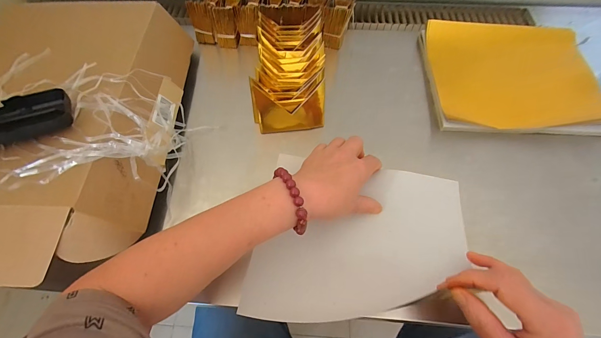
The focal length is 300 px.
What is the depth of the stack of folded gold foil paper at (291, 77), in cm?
47.2
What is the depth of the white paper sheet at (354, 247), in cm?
35.7
